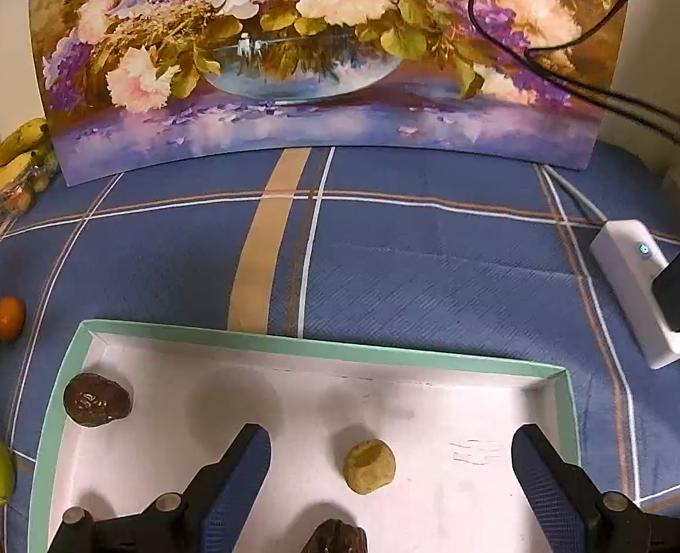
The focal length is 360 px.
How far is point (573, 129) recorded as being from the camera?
27.1cm

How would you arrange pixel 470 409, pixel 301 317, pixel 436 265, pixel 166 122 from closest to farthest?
pixel 470 409 < pixel 301 317 < pixel 436 265 < pixel 166 122

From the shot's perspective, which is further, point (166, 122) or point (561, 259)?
point (166, 122)

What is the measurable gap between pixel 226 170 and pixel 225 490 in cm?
28.9

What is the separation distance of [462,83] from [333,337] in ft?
0.78

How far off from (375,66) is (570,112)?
180 millimetres

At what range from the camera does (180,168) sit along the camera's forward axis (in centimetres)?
32.5

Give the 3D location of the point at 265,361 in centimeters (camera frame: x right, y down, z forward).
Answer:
(-4.1, 4.5, 19.1)

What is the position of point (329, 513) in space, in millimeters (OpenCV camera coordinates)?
(-8, 113, 147)

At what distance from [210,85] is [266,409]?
0.915 ft

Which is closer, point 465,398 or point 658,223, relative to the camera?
point 465,398

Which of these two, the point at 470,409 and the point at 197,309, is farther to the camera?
the point at 197,309

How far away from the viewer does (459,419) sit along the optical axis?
0.17 metres

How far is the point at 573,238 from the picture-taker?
0.25 metres

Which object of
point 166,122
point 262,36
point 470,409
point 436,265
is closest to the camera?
point 470,409

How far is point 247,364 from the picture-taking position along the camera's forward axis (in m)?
0.20

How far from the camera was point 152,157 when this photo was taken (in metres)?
0.33

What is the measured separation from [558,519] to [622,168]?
419mm

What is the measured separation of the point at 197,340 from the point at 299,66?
233 millimetres

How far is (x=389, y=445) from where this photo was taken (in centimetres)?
16.6

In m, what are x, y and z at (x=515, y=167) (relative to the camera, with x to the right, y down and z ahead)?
(0.158, -0.107, 0.299)

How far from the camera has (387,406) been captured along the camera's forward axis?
0.18m

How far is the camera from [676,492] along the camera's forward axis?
11.9 centimetres
